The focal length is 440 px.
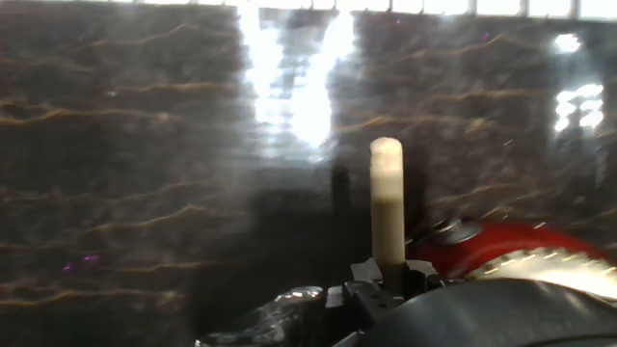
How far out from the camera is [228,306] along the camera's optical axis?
36.3 cm

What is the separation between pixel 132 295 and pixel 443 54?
12.78 inches

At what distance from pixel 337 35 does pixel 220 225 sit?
0.18 metres

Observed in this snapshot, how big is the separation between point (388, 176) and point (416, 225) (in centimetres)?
19.6

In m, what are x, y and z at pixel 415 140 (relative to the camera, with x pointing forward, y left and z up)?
(0.366, -0.084, 0.030)

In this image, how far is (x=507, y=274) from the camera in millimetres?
265

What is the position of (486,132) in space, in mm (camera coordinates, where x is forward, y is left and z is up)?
(369, -145, 37)

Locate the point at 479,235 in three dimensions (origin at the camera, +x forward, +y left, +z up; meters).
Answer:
(0.297, -0.112, -0.040)

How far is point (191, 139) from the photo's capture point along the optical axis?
35.5 cm

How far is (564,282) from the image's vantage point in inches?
10.45

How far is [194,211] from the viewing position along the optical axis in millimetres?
358

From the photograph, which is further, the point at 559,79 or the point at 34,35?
the point at 559,79

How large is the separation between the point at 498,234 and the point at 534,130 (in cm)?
12.7

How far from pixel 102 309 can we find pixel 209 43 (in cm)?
23.3

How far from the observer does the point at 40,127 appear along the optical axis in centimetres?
34.6

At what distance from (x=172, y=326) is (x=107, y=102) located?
0.19 metres

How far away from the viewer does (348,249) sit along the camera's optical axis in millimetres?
367

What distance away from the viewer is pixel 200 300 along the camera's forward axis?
362mm

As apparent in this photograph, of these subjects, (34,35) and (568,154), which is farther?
(568,154)

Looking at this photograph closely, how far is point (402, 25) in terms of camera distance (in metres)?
0.36
